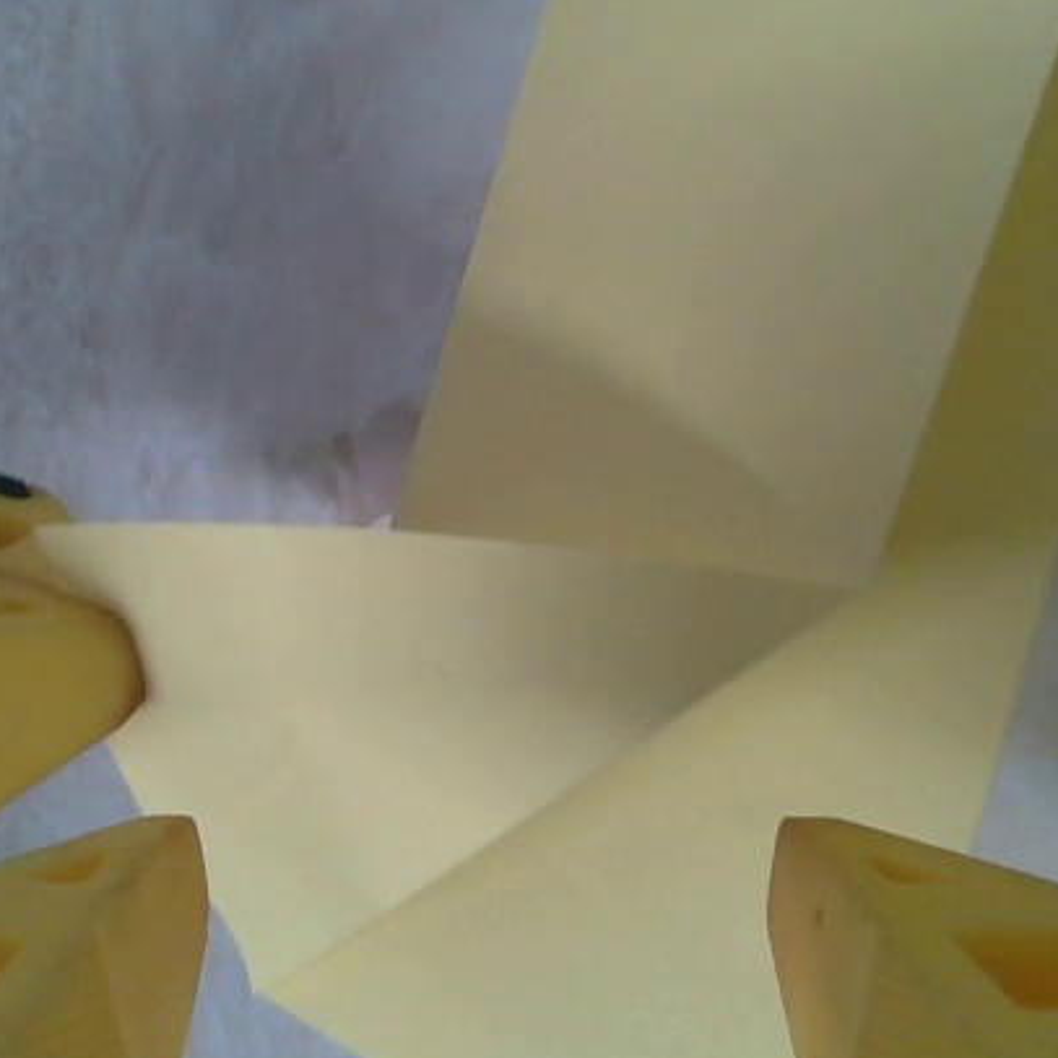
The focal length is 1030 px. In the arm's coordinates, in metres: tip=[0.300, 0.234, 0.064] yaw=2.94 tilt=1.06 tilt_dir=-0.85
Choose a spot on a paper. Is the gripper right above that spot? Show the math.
Paper: at (799, 50)
Spot straight below the gripper: (845, 799)
Gap right in the image ≈ -0.001 m
Gap up in the image ≈ 0.096 m
Image right, in the arm's axes = (cos(yaw), sin(yaw)) = (cos(2.94), sin(2.94)) = (-0.980, 0.200)
Image up, in the arm's axes = (-sin(yaw), cos(yaw)) = (-0.200, -0.980)
Move = gap right * image right + gap up * image up = -0.001 * (-0.980, 0.200) + 0.096 * (-0.200, -0.980) = (-0.018, -0.094) m
New position = tip + move = (0.300, 0.234) + (-0.018, -0.094) = (0.282, 0.140) m
Distance to move = sqrt((-0.018)^2 + (-0.094)^2) = 0.096 m
Lined up (within 0.02 m)? 0.096 >= 0.02, so no
